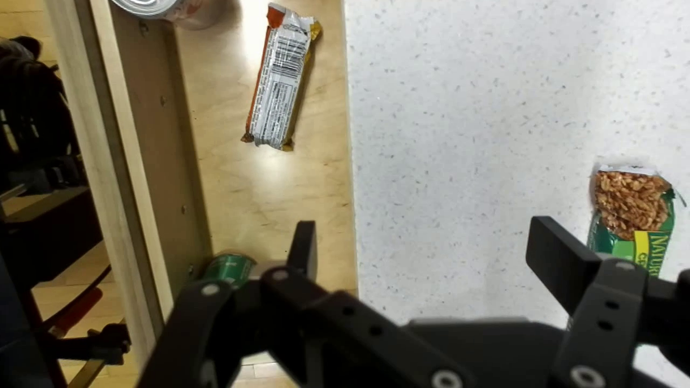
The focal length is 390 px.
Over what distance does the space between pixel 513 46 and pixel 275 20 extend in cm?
20.6

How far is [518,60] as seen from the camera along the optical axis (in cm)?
23.0

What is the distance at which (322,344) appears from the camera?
0.297ft

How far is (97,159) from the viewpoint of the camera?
27.9 cm

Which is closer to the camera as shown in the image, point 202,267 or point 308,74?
point 308,74

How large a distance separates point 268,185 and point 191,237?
91 mm

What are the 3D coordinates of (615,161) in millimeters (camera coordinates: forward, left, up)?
(253, -172, 18)

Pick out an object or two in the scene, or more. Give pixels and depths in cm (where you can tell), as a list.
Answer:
- green granola bar (633, 221): 24.3 cm
- silver-backed bar (277, 87): 34.9 cm
- silver-topped can (151, 7)

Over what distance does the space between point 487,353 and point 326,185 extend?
0.330 m

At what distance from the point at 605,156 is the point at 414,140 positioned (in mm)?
125

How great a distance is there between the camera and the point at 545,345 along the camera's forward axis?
8.7cm

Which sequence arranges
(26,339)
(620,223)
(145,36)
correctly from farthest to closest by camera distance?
(26,339), (145,36), (620,223)

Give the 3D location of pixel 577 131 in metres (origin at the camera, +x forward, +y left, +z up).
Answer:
(0.246, -0.143, 0.036)

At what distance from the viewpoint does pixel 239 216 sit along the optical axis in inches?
16.27

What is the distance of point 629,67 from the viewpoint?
0.236 metres

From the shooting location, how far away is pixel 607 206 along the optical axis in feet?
0.805

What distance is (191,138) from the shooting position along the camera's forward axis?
0.385m

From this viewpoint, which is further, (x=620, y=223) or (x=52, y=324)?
(x=52, y=324)
